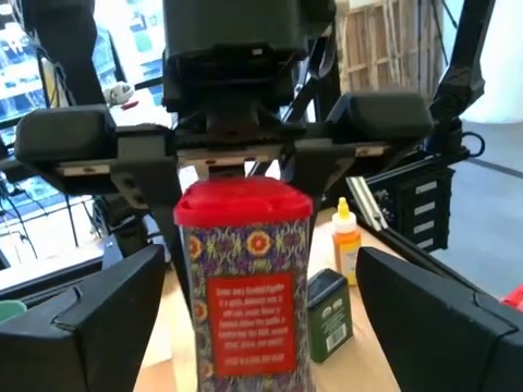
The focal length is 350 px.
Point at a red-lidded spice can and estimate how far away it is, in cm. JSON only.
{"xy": [243, 277], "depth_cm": 11.8}
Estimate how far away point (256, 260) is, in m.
0.117
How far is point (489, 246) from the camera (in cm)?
165.2
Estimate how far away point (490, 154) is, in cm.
242.4
